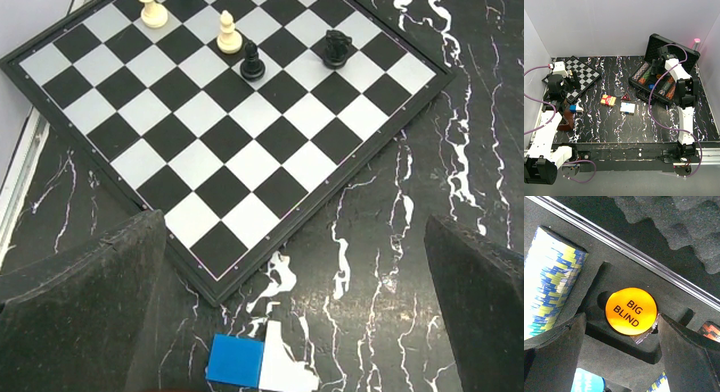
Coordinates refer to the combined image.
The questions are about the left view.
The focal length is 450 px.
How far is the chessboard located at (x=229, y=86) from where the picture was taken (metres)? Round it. I'd say 0.42 metres.
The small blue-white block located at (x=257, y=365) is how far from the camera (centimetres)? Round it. Its depth is about 32 centimetres.
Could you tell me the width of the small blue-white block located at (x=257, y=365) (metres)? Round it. roughly 0.04 metres
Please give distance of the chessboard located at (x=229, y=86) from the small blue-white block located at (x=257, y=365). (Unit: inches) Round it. roughly 10 inches
